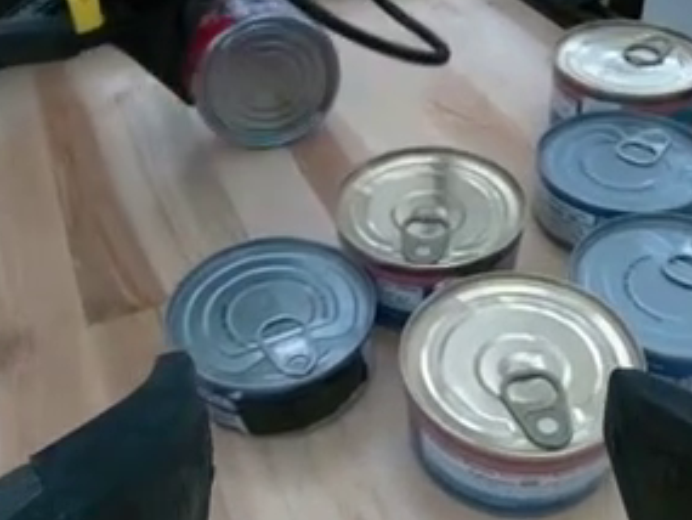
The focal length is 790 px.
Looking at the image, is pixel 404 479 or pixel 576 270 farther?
pixel 576 270

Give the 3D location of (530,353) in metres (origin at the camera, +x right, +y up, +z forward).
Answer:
(0.066, -0.034, 0.283)

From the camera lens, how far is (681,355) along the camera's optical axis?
0.958ft

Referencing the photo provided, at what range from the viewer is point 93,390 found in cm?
33.6

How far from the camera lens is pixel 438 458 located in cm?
27.9

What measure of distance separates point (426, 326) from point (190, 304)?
99 mm

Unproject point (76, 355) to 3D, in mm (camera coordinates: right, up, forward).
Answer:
(-121, -43, 351)

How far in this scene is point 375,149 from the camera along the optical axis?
0.46 m

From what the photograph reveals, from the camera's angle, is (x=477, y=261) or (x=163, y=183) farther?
(x=163, y=183)

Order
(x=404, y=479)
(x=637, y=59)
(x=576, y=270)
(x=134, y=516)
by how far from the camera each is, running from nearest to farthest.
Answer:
(x=134, y=516) < (x=404, y=479) < (x=576, y=270) < (x=637, y=59)

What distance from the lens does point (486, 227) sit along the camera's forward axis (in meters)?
0.34

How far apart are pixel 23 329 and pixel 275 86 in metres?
0.19

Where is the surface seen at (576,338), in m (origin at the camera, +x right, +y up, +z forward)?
(0.083, -0.029, 0.286)

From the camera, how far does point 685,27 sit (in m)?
2.37

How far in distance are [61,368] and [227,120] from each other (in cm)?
18.0

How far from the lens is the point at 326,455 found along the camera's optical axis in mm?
305

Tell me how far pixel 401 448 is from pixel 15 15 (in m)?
0.28

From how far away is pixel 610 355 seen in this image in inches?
10.94

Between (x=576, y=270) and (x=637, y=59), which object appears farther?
(x=637, y=59)

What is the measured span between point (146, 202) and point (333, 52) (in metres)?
0.14

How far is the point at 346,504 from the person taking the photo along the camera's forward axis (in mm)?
289

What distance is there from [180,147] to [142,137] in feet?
0.09

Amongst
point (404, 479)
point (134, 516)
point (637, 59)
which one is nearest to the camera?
point (134, 516)
